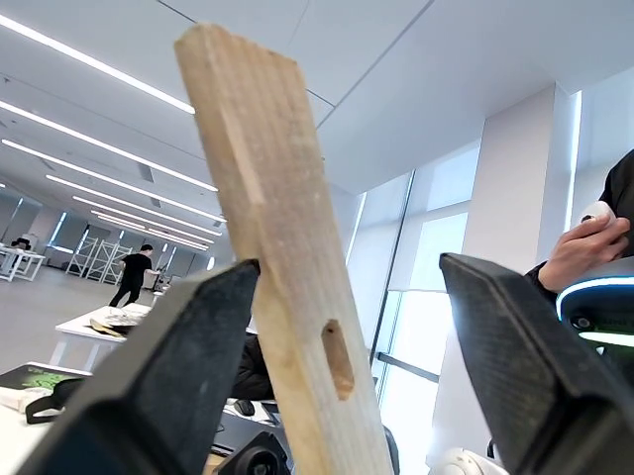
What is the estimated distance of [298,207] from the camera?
0.111 meters

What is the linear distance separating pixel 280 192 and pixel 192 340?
60 millimetres

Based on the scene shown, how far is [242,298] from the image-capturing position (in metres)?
0.084

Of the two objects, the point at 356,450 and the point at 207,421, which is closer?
the point at 207,421

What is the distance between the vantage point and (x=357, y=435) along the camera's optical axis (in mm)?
120

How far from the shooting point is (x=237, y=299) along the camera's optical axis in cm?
8.1

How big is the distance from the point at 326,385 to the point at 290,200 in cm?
7.0

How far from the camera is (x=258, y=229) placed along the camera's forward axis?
99mm

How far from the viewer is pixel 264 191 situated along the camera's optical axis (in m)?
0.101

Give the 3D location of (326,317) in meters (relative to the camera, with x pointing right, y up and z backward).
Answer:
(-0.002, -0.024, -0.113)

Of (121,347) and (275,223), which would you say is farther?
(275,223)

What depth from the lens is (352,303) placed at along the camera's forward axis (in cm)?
12.5

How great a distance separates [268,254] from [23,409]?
37.57 inches

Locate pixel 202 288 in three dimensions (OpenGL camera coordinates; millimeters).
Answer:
(-29, -8, -68)

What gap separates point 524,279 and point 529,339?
0.69 inches

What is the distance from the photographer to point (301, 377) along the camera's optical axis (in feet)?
0.350

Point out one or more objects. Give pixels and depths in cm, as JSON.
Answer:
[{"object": "leg", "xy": [287, 297], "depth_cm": 10.0}]
